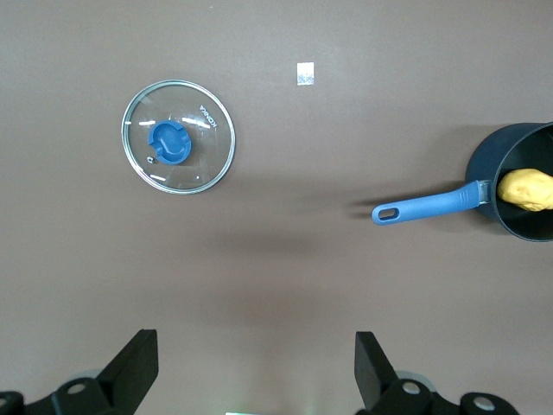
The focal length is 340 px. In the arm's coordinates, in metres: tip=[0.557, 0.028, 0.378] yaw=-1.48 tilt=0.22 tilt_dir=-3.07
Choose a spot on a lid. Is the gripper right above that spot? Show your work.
Lid: pixel (177, 130)
Going straight down, the gripper lands at: (272, 176)
Gap right in the image ~ -0.129 m
Gap up in the image ~ 0.079 m
Image right, in the arm's axes = (cos(yaw), sin(yaw)) = (cos(-1.48), sin(-1.48)) = (0.091, -0.996)
Image up, in the arm's axes = (-sin(yaw), cos(yaw)) = (0.996, 0.091)
Move = gap right * image right + gap up * image up = -0.129 * (0.091, -0.996) + 0.079 * (0.996, 0.091) = (0.067, 0.136) m
Target = tip + move = (0.557, 0.028) + (0.067, 0.136) = (0.624, 0.164) m
Distance to move = sqrt(0.067**2 + 0.136**2) = 0.152 m
Lined up (within 0.02 m)? 0.152 >= 0.02, so no
